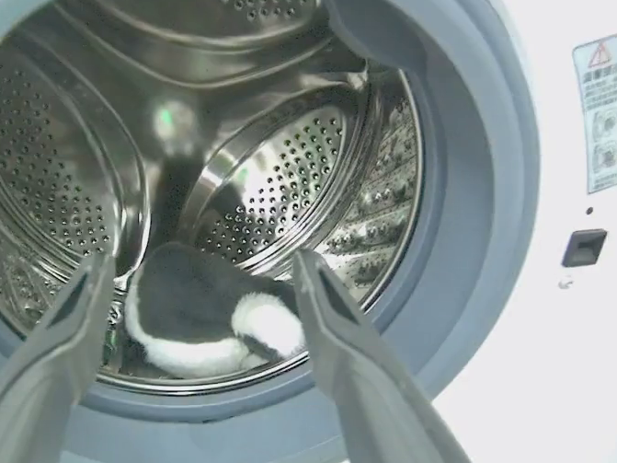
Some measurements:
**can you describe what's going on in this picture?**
a gripper with two grey fingers is reaching toward the open door of a front-loading washer or dryer. inside the shiny metal drum there's a soft, fuzzy black and white item lying at the bottom. the white front of the machine is on the right, with a warning label and a small dark square on it.

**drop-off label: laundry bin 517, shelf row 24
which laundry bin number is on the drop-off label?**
the label says laundry bin 517.

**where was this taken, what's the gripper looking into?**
a washing machine or dryer drum

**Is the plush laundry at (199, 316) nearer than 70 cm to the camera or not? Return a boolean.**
True

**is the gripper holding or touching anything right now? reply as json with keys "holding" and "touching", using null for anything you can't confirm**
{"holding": null, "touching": null}

